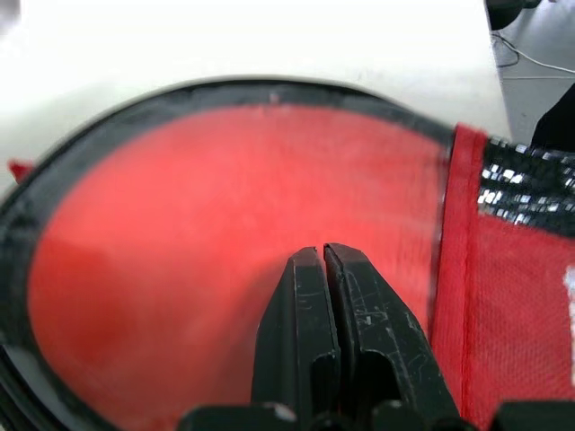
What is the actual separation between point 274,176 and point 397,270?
5.7 centimetres

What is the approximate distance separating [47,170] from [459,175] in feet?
0.507

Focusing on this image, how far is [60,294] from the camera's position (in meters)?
0.107

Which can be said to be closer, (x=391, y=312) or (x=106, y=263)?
(x=391, y=312)

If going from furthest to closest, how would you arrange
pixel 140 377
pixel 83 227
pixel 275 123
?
pixel 275 123 > pixel 83 227 > pixel 140 377

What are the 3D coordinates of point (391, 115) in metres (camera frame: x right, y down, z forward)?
(0.046, -0.046, 0.155)

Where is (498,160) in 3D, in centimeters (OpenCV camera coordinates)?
(8.0, -2.2, 13.2)

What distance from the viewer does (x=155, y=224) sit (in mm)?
123

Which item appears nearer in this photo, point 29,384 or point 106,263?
point 29,384

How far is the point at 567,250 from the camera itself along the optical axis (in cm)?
11.1

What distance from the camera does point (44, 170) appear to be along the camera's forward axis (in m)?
0.132

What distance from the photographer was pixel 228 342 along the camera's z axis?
0.317 feet

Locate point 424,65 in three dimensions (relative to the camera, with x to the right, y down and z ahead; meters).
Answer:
(0.084, -0.093, 0.212)

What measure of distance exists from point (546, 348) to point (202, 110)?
152mm

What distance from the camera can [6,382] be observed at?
0.085 m

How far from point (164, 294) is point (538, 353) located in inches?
4.20

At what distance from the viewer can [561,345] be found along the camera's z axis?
9.4cm

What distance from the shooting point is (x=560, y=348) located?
0.306 feet

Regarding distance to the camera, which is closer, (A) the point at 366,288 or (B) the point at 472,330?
(A) the point at 366,288

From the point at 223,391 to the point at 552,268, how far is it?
0.104 m

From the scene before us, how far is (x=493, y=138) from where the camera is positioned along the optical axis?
0.137 m

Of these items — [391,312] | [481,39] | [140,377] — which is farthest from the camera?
[481,39]

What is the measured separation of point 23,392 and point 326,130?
0.132 metres
